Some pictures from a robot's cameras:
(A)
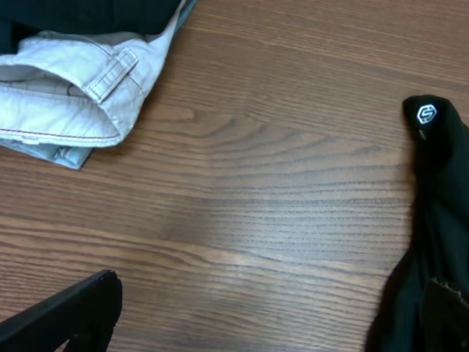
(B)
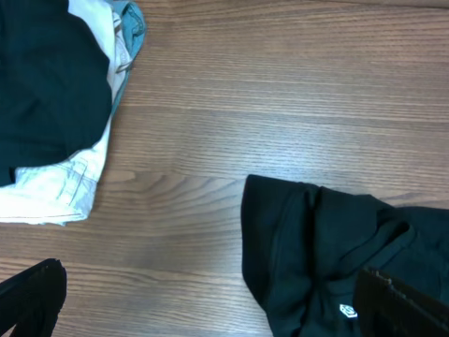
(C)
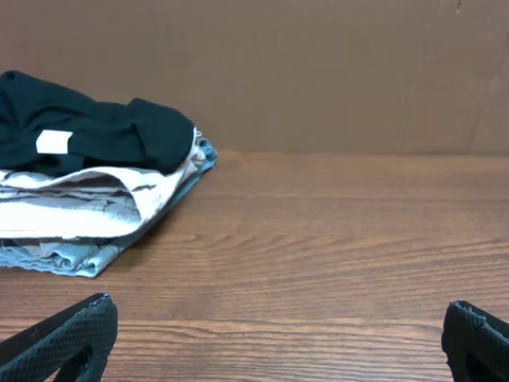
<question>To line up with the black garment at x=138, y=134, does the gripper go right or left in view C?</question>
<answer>left</answer>
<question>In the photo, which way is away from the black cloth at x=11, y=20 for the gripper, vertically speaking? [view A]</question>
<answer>down</answer>
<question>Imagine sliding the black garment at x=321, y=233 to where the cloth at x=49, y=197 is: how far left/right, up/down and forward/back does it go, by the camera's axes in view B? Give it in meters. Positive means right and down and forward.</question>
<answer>-0.287, -0.044, -0.033</answer>
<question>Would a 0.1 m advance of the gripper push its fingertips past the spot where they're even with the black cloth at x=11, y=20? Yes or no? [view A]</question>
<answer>No</answer>
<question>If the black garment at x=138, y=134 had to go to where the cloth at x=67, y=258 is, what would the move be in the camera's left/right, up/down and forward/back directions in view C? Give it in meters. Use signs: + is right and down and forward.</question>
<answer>-0.043, 0.128, -0.061</answer>
